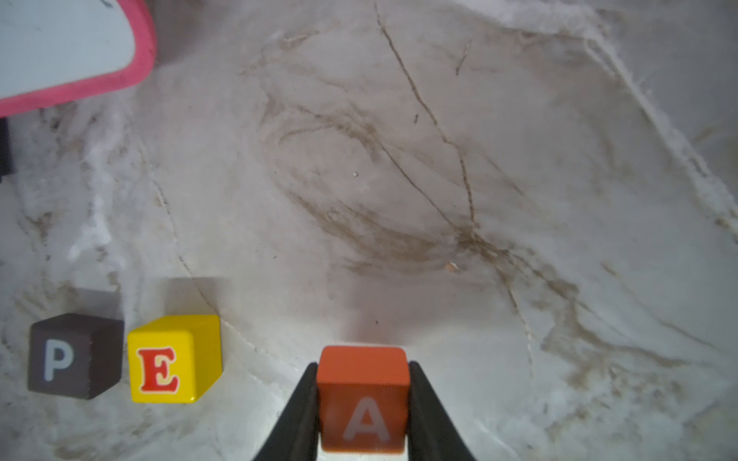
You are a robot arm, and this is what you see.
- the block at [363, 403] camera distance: 8.1 centimeters.
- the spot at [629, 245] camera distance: 11.3 centimeters.
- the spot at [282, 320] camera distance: 12.3 centimeters.
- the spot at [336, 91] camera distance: 11.9 centimeters.
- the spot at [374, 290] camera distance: 12.0 centimeters.
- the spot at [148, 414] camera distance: 12.9 centimeters.
